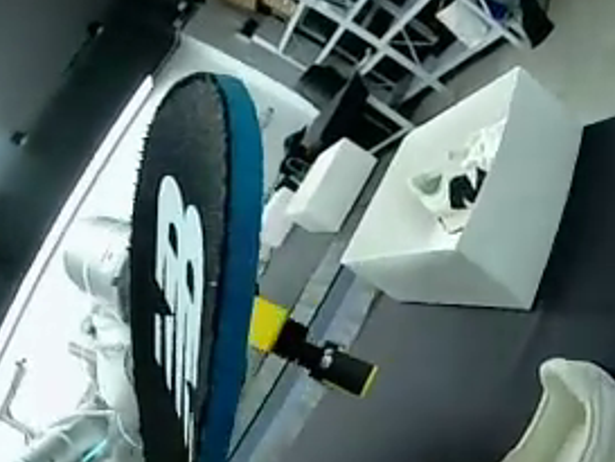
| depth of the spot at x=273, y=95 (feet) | 16.7 |
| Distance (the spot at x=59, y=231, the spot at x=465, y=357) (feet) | 15.3 |
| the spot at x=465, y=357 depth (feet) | 2.0 |
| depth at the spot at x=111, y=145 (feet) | 15.1 |
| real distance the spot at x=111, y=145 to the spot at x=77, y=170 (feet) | 1.5 |
